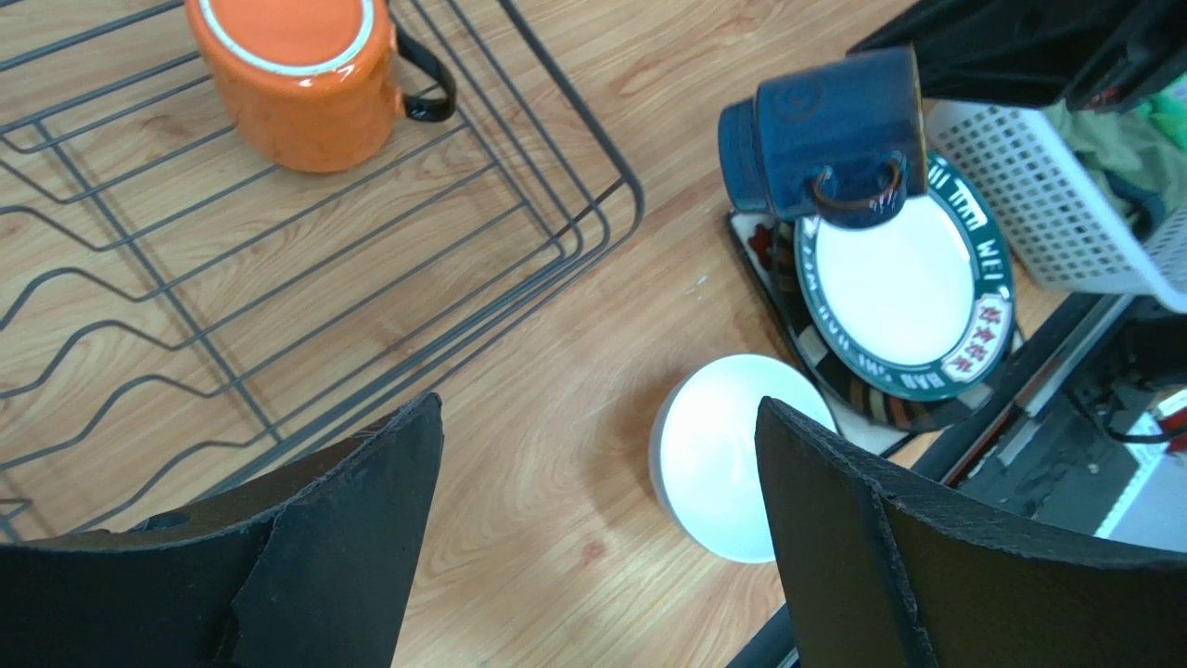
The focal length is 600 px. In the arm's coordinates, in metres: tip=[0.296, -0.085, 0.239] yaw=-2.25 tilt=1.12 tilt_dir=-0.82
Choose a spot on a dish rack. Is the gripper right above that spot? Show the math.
Dish rack: pixel (245, 298)
Spot straight below the gripper: (496, 450)
Offset right in the image ≈ -0.146 m
Offset up in the image ≈ 0.081 m
Image right, in the arm's axes = (cos(yaw), sin(yaw)) = (cos(-2.25), sin(-2.25)) = (-0.628, -0.778)
Image up, in the arm's axes = (-sin(yaw), cos(yaw)) = (0.778, -0.628)
Move = offset right · image right + offset up · image up = -0.146 · (-0.628, -0.778) + 0.081 · (0.778, -0.628) = (0.155, 0.063) m
Goal = tip + move = (0.296, -0.085) + (0.155, 0.063) = (0.451, -0.022) m
Distance to move = √(0.155² + 0.063²) = 0.167 m
Lined up (within 0.02 m)? 0.167 ≥ 0.02, so no
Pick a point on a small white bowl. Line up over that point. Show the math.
Small white bowl: pixel (702, 460)
Spot straight below the gripper: (496, 450)
Offset right in the image ≈ 0.135 m
Offset up in the image ≈ -0.004 m
Image right, in the arm's axes = (cos(yaw), sin(yaw)) = (cos(-2.25), sin(-2.25)) = (-0.628, -0.778)
Image up, in the arm's axes = (-sin(yaw), cos(yaw)) = (0.778, -0.628)
Move = offset right · image right + offset up · image up = 0.135 · (-0.628, -0.778) + (-0.004) · (0.778, -0.628) = (-0.088, -0.103) m
Goal = tip + move = (0.296, -0.085) + (-0.088, -0.103) = (0.208, -0.188) m
Distance to move = √((-0.088)² + (-0.103)²) = 0.135 m
Already lined up (within 0.02 m)? 0.135 ≥ 0.02, so no
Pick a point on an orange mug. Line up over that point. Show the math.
Orange mug: pixel (294, 52)
Spot straight below the gripper: (496, 450)
Offset right in the image ≈ -0.110 m
Offset up in the image ≈ 0.165 m
Image right, in the arm's axes = (cos(yaw), sin(yaw)) = (cos(-2.25), sin(-2.25)) = (-0.628, -0.778)
Image up, in the arm's axes = (-sin(yaw), cos(yaw)) = (0.778, -0.628)
Move = offset right · image right + offset up · image up = -0.110 · (-0.628, -0.778) + 0.165 · (0.778, -0.628) = (0.197, -0.018) m
Goal = tip + move = (0.296, -0.085) + (0.197, -0.018) = (0.493, -0.103) m
Distance to move = √(0.197² + (-0.018)²) = 0.198 m
Already lined up (within 0.02 m)? 0.198 ≥ 0.02, so no
